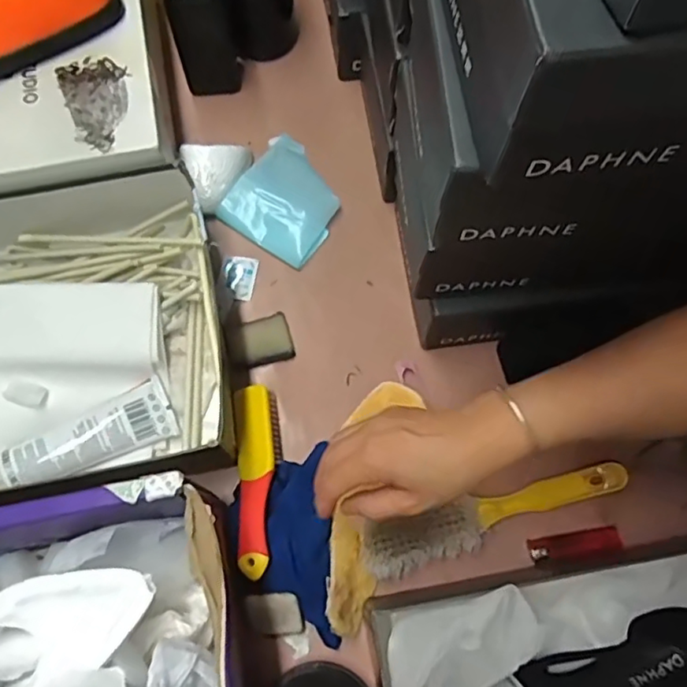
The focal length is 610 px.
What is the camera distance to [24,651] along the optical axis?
0.383m

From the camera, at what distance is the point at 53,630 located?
0.388 metres

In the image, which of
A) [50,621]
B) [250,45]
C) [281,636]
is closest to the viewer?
[50,621]

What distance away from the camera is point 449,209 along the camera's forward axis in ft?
1.185

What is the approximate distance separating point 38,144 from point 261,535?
370 mm

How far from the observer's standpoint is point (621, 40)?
0.730 ft

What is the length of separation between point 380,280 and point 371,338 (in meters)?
0.061

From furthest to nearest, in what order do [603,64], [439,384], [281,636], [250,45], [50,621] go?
[250,45] > [439,384] > [281,636] > [50,621] > [603,64]

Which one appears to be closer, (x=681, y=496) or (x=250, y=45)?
(x=681, y=496)

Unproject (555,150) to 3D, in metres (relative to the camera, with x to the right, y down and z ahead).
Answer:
(0.097, -0.088, 0.281)

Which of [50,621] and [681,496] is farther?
[681,496]

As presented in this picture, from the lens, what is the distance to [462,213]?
0.365m

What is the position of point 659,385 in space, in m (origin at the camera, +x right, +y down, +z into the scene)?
(0.188, 0.025, 0.366)

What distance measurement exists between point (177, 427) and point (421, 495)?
0.789 ft

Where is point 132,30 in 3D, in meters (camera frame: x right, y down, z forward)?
(-0.186, -0.277, 0.543)

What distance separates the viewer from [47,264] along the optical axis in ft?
1.894

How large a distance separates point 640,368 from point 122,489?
1.074 feet

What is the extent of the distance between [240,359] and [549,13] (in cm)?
40.2

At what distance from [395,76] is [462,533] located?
360 millimetres

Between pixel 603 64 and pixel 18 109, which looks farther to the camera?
pixel 18 109

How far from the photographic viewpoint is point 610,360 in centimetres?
38.1

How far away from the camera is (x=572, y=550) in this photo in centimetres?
51.8

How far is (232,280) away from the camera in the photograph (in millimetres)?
600
